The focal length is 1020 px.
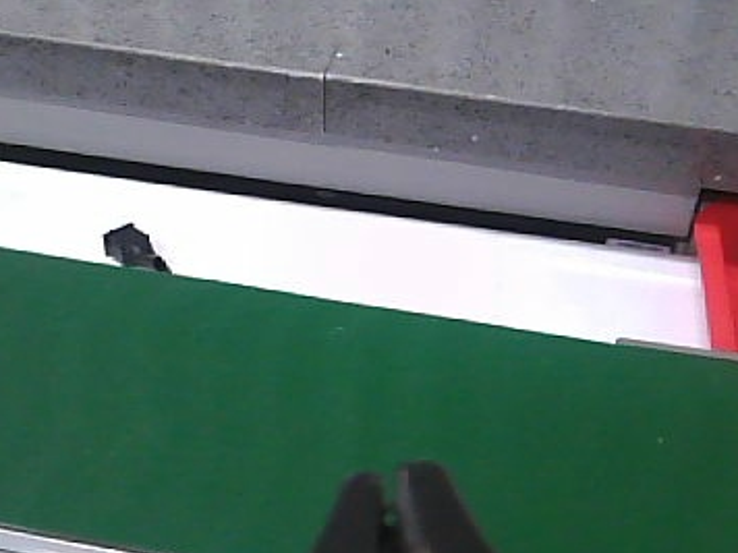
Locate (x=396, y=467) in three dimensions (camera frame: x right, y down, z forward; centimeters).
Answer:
(1.1, 7.2, 38.7)

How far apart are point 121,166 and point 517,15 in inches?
10.83

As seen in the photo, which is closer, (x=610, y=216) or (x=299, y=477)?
(x=299, y=477)

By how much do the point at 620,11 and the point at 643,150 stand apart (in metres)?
0.149

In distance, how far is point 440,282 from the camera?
0.592 meters

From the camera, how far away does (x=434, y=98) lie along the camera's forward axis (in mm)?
576

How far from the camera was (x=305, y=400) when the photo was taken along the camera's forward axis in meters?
0.412

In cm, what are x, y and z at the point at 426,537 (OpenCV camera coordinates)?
(0.5, 2.4, 9.4)

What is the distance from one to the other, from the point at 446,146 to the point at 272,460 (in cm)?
26.6

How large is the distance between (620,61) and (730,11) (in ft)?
0.396

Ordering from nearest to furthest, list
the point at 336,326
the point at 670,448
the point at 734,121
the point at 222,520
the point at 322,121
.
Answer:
the point at 222,520 < the point at 670,448 < the point at 336,326 < the point at 734,121 < the point at 322,121

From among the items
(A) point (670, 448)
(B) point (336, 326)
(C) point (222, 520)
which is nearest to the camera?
(C) point (222, 520)

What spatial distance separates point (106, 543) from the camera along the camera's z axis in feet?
1.161

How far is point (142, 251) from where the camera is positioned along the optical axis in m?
0.587

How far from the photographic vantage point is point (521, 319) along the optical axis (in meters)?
0.568

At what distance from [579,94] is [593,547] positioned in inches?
11.70

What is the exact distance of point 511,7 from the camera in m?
0.670

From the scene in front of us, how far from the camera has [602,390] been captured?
42.4 cm

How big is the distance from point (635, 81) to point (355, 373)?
0.279 meters

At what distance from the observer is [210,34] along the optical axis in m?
0.616

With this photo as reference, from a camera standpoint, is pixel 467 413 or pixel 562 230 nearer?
pixel 467 413

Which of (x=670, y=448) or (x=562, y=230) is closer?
(x=670, y=448)

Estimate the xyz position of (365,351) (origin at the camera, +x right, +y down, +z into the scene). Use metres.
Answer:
(-0.001, 0.032, 0.437)
